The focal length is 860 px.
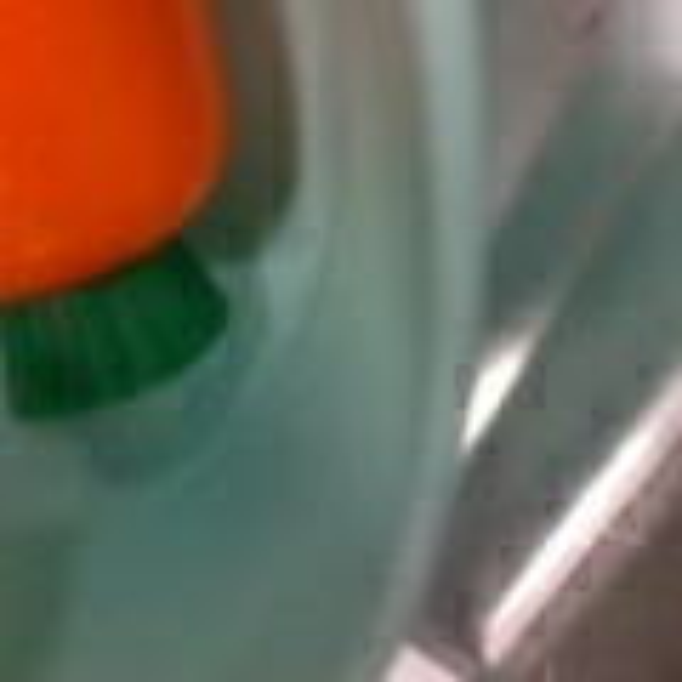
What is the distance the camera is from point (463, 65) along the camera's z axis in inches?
1.19

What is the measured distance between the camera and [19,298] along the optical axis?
0.196ft

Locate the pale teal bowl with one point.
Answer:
[355,468]

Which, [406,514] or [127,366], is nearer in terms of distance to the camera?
[406,514]

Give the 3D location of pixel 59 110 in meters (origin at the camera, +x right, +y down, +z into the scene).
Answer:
(-0.018, -0.015, 0.051)

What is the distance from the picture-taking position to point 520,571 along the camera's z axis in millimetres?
89

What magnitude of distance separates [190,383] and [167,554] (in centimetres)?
1.6

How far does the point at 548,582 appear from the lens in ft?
0.29

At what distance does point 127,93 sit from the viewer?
0.05 m

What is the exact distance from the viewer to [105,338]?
0.208 feet

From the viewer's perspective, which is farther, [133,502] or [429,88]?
[133,502]

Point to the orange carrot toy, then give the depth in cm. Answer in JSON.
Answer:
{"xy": [99, 127], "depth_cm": 5.2}

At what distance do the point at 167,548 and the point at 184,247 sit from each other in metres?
0.03

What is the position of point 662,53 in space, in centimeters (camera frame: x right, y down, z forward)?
(2.3, -2.5, 6.8)

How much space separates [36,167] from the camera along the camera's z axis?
52 millimetres

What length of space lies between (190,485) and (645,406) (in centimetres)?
4.2

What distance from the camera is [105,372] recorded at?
0.211 ft
